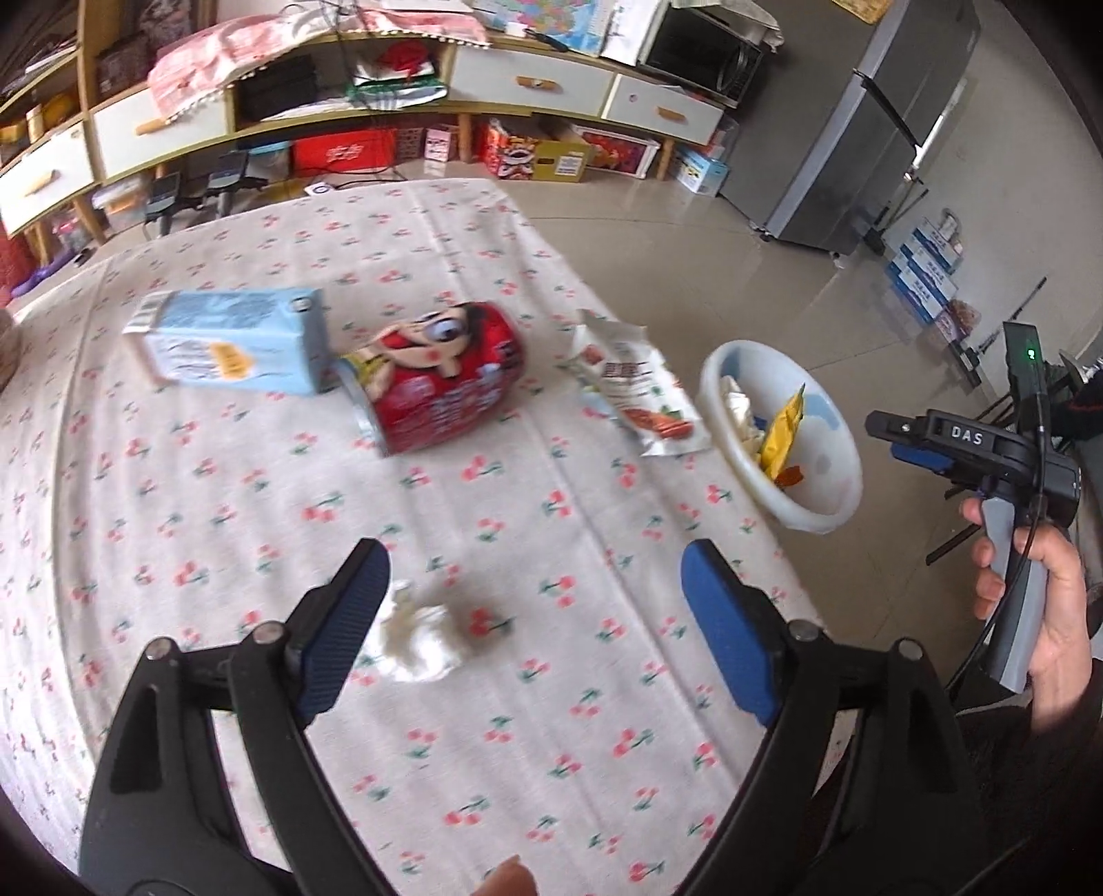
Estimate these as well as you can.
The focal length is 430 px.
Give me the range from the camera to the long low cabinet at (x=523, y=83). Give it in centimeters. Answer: 84.0 cm
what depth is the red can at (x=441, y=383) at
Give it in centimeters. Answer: 18.1 cm
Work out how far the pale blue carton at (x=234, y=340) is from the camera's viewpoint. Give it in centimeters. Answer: 16.3 cm
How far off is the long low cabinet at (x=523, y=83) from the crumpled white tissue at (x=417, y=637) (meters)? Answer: 1.224 m
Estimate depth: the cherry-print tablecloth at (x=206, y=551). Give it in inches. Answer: 5.9 in
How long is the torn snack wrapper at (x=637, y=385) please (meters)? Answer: 0.108 m
